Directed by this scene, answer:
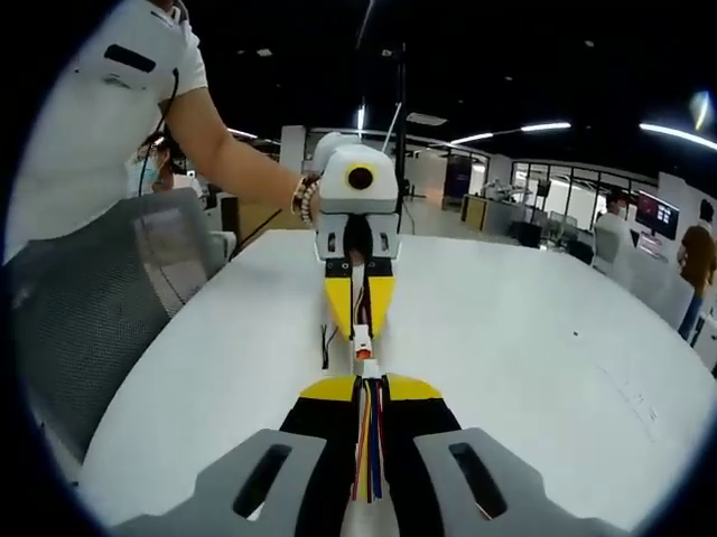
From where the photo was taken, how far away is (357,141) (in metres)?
0.231

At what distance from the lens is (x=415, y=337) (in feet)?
0.861

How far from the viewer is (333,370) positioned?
20.7 cm

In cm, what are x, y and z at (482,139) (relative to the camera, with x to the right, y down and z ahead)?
(301.6, -351.5, 497.4)

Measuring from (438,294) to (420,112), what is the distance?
5.613 metres

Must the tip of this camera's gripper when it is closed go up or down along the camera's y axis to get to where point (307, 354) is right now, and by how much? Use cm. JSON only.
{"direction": "down", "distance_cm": 2.7}

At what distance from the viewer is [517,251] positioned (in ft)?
2.257

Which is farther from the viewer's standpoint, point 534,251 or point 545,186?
point 545,186

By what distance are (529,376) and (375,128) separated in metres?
6.257

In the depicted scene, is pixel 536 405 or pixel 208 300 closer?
pixel 536 405

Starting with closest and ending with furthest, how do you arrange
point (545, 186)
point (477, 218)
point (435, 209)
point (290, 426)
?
point (290, 426) < point (545, 186) < point (477, 218) < point (435, 209)

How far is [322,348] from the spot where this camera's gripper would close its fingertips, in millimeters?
123

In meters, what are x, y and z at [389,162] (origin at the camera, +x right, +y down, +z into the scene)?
(0.021, -0.103, 0.205)

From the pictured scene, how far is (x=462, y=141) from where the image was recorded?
5.108 meters

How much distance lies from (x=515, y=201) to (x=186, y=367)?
5895mm

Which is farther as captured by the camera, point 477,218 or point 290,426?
point 477,218

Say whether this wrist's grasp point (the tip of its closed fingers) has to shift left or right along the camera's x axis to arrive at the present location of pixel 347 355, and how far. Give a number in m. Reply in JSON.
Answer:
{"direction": "left", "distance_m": 0.031}

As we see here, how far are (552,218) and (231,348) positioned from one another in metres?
5.927

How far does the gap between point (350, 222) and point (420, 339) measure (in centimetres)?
15.2

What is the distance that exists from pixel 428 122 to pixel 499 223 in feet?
9.798

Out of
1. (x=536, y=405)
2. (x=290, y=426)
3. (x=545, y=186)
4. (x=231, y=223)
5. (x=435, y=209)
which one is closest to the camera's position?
(x=290, y=426)

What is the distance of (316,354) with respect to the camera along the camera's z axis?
225mm

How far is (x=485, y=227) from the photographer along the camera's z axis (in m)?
4.520

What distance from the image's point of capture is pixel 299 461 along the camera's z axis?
4.5 centimetres

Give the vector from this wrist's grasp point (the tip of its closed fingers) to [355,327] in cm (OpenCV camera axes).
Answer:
(-2.0, -1.5, 4.3)

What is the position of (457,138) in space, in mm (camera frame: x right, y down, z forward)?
(2309, -3453, 5043)

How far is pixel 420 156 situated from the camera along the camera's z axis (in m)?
5.312
